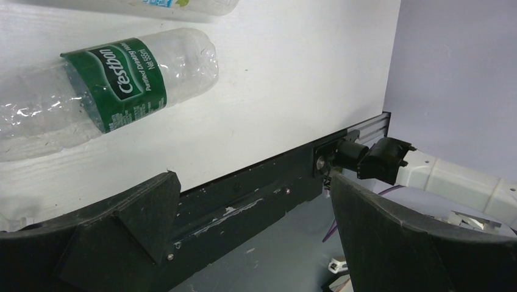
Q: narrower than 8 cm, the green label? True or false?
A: True.
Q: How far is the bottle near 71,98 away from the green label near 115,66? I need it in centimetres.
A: 3.8
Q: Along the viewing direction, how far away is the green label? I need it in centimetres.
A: 19.5
